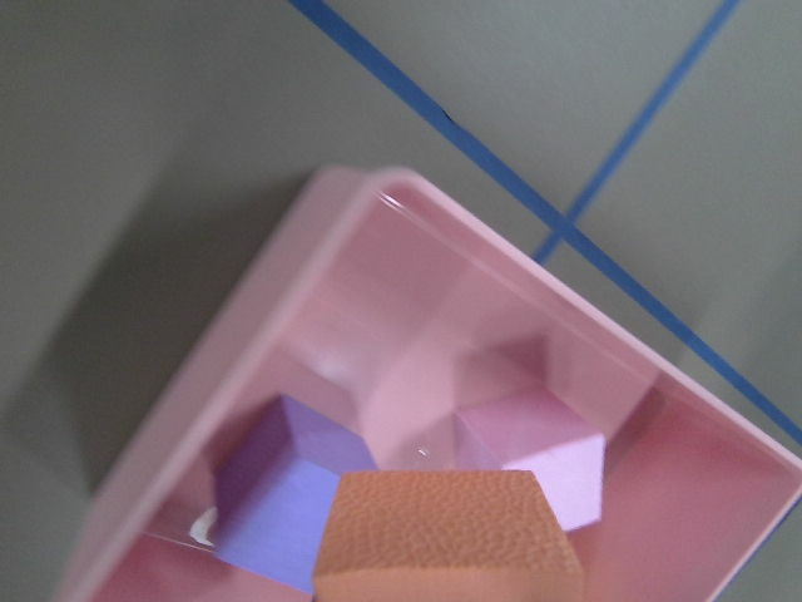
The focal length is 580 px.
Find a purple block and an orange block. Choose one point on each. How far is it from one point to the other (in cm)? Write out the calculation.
Purple block: at (277, 483), depth ≈ 25.9 cm
Orange block: at (449, 536), depth ≈ 11.6 cm
Offset across the image ≈ 7.3 cm
Depth offset = 25.9 − 11.6 = 14.3 cm
Total distance = √(offset across the image² + depth offset²) = √(7.3² + 14.3²) = 16.1 cm
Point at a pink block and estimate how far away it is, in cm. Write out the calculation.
Position in the image: (528, 432)
Opposite edges: (468, 407), (600, 486)
Apparent size = √((600 − 468)² + (486 − 407)²) = 154 px
Actual size ≈ 8.5 cm
Distance = focal length × actual size ÷ apparent size = 580 × 8.5 ÷ 154 = 32.0 cm
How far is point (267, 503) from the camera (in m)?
0.260
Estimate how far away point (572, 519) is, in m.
0.329
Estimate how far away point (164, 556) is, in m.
0.312
